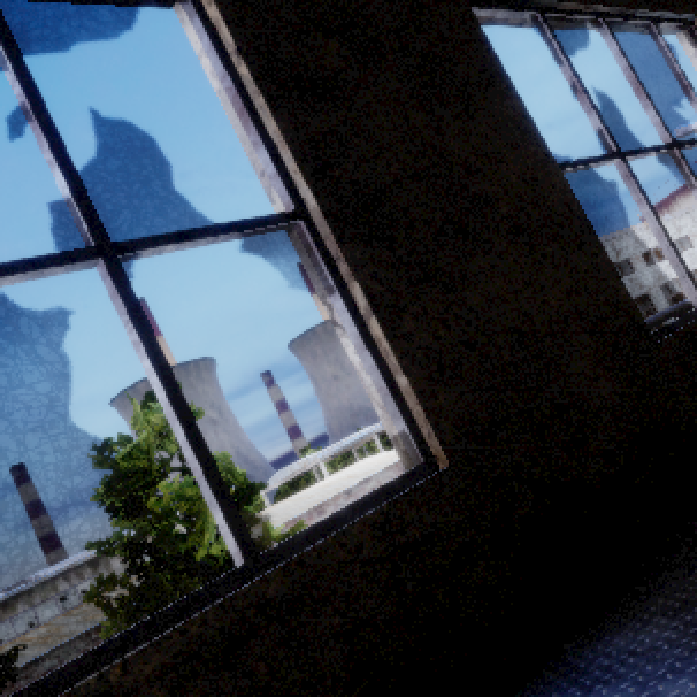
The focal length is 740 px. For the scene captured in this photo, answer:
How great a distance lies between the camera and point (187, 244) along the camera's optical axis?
3098 millimetres

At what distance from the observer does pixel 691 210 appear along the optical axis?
173ft

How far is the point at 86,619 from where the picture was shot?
24.0 metres

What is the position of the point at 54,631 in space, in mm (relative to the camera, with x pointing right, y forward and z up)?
(-8868, 24576, -8709)

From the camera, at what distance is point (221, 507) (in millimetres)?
2715

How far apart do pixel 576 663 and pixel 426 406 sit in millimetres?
1213

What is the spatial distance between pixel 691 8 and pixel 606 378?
202 inches

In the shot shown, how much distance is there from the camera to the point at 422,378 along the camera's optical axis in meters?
3.31

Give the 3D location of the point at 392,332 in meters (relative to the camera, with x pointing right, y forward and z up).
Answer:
(0.22, 3.33, 0.08)

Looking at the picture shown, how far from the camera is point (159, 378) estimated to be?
279cm

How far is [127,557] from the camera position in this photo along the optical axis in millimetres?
19776

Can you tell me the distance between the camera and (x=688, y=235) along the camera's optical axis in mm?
51661

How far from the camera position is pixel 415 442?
324 cm

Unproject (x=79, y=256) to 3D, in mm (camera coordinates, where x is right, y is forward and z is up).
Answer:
(-948, 2819, 338)
